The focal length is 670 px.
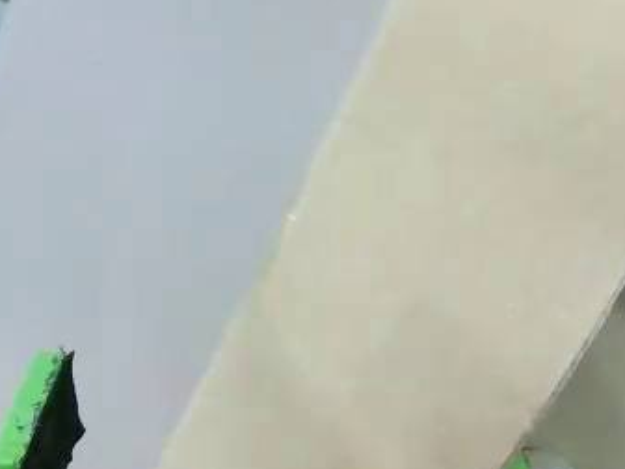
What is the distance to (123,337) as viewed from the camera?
388mm

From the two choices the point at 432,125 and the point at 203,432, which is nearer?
the point at 432,125

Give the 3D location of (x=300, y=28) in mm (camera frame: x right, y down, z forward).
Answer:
(-5, -105, 336)

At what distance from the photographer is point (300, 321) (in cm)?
19.9

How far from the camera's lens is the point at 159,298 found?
375 millimetres

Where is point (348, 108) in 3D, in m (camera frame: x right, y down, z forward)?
(0.012, -0.039, 0.208)

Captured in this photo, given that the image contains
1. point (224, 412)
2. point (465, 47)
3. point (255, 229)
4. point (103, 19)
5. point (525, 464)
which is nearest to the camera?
point (525, 464)

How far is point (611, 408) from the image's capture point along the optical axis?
256mm

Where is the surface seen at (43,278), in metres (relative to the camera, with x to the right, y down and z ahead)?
(-0.180, 0.031, 0.428)

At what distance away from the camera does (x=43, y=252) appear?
0.429 metres

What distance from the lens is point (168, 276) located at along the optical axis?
14.68 inches

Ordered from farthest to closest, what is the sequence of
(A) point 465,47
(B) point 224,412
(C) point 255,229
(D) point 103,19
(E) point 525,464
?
(D) point 103,19 → (C) point 255,229 → (B) point 224,412 → (A) point 465,47 → (E) point 525,464

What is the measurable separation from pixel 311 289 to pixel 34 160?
31.3 cm

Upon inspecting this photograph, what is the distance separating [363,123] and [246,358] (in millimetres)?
84

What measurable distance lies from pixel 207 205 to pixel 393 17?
18.8cm

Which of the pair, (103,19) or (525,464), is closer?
(525,464)

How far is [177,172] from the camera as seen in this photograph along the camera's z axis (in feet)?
1.223

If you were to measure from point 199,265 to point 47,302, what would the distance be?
0.134 m

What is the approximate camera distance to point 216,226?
0.358m

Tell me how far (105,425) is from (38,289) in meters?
0.106

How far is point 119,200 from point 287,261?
213 mm

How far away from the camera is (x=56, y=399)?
0.403ft
